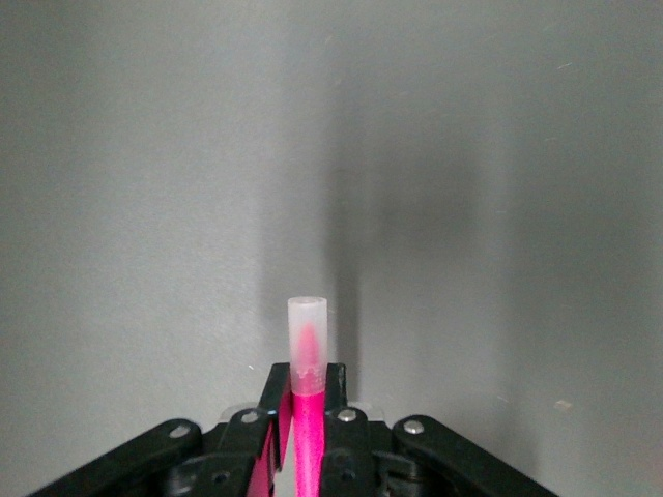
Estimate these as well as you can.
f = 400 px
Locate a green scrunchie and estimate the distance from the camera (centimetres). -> I can't spot any green scrunchie.
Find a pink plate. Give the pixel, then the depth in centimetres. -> I'd need a view that shows the pink plate, and this one doesn't.
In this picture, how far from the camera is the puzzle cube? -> I can't find the puzzle cube in this picture.
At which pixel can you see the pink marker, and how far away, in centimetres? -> (308,398), 14.9 centimetres
